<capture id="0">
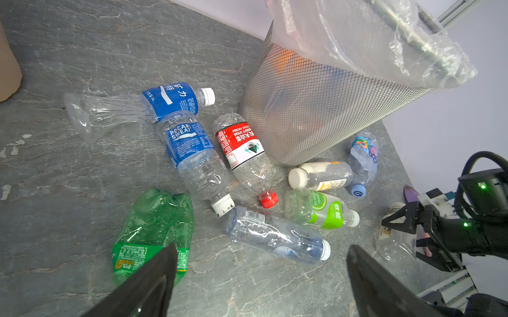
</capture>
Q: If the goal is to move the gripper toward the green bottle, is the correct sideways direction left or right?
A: left
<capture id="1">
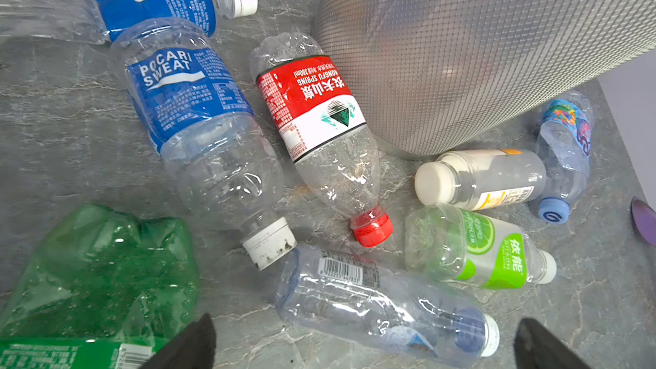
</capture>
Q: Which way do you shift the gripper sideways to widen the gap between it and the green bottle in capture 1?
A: left
